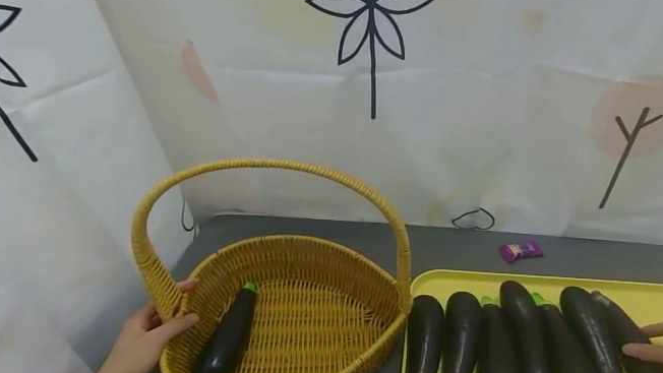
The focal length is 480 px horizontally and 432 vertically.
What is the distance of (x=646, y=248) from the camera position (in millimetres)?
663

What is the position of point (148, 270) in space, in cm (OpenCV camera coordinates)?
(-17.4, 9.0, 47.8)

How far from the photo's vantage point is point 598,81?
1.696ft

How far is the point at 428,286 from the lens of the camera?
600mm

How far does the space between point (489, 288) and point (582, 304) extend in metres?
0.110

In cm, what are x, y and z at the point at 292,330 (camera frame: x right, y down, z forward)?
(-4.5, 19.3, 58.1)

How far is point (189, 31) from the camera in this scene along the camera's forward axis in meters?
0.572

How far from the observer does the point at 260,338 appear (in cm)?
57.2

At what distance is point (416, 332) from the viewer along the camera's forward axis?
52.8 cm

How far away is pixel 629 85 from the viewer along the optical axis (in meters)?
0.509

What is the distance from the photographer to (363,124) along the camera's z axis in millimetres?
600

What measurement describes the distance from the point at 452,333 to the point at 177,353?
293 millimetres

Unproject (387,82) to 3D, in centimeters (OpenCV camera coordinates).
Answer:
(6.8, -13.7, 56.6)

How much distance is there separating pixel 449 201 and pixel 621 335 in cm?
29.3

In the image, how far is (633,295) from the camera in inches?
21.53

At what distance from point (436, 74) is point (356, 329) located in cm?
35.2

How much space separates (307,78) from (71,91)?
10.09 inches
